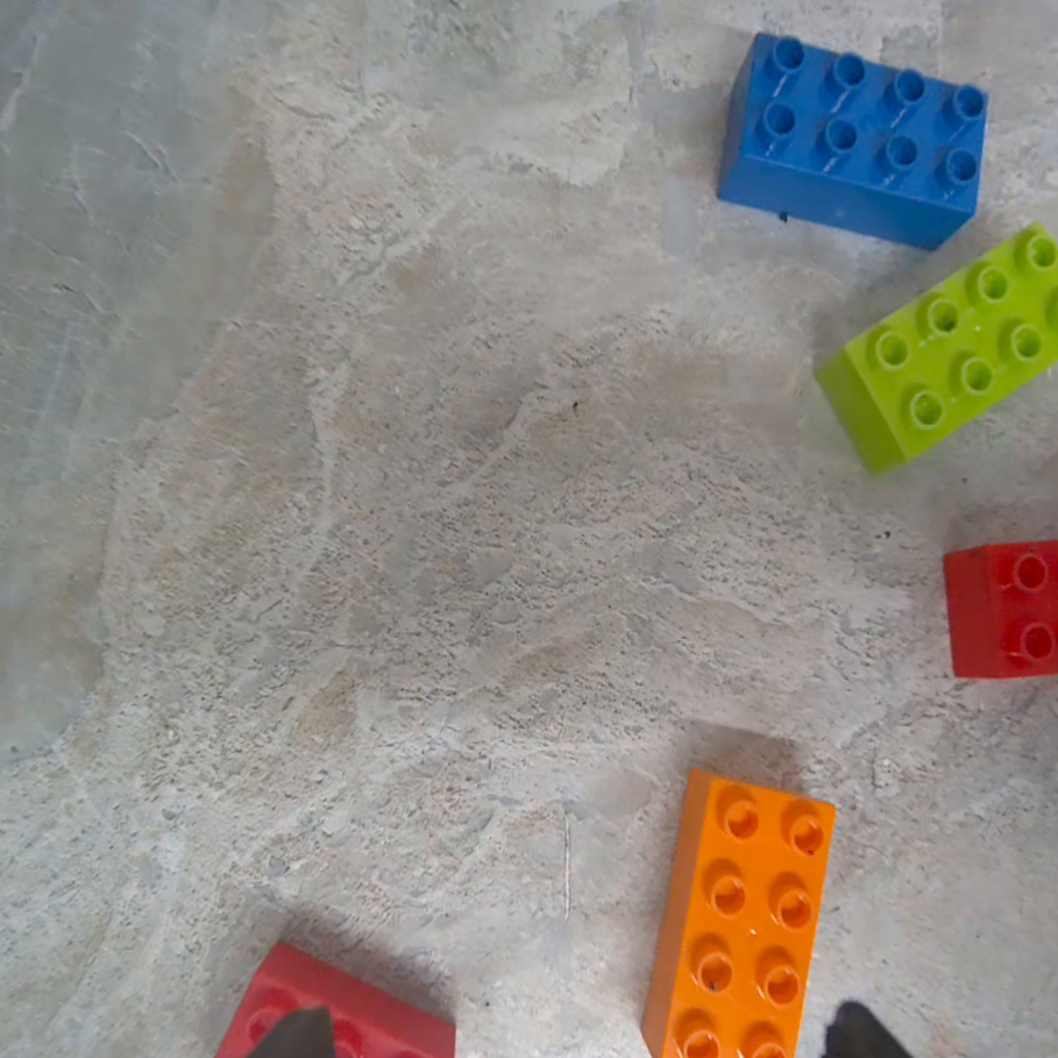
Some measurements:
Question: Suppose a light puff of air blows the lime brick at (1000,319) slightly toward the camera's right. Do the lime brick at (1000,319) and the orange brick at (721,1023) end up closer together or further apart?
Answer: Further apart

Question: After swapping the positions of the lime brick at (1000,319) and the orange brick at (721,1023) in an editor, which side of the lime brick at (1000,319) is the orange brick at (721,1023) on, right or left?
Answer: Right

Question: Tearing strips off a print of this image starting at its top, which of the lime brick at (1000,319) or the orange brick at (721,1023) is torn away first?
Answer: The lime brick

Question: Using screen coordinates where y increases downward, is the dy needed to move a cursor from the lime brick at (1000,319) to the blue brick at (853,140) positive or negative?
Answer: Negative

